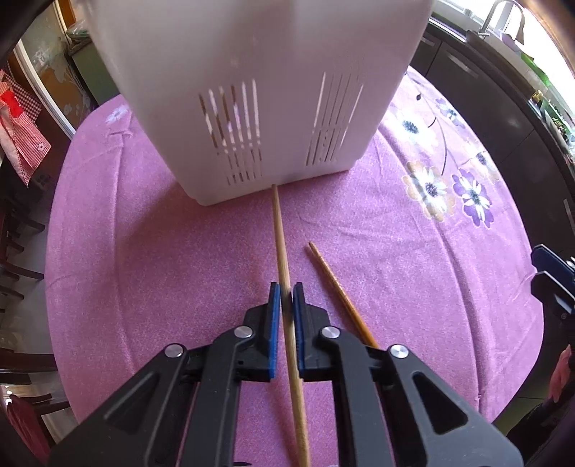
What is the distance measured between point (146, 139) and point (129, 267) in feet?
0.447

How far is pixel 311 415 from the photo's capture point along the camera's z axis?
112 mm

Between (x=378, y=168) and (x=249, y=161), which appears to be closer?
(x=249, y=161)

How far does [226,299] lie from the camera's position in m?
0.138

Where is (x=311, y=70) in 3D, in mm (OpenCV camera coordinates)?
(11, -69, 73)

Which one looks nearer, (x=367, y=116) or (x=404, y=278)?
(x=367, y=116)

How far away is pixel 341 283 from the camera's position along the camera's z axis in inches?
5.66

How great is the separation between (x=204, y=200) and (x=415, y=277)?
0.549ft

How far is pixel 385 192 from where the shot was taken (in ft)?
0.556

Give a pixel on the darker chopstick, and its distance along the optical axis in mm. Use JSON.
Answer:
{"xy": [331, 276], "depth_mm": 142}

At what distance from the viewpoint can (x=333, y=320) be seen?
13.5 cm

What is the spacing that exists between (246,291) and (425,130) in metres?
0.259

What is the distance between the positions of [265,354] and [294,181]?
0.129m

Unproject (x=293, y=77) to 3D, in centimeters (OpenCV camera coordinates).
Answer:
(0.3, -6.6, 7.5)

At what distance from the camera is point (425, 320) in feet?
0.442

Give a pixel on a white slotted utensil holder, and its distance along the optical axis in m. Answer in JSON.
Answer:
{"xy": [259, 90], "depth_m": 0.077}

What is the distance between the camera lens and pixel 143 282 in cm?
13.8

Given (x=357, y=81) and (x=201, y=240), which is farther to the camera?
(x=201, y=240)

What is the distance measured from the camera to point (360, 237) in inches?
6.10

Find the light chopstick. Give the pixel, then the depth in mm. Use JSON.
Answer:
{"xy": [280, 230], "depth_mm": 141}
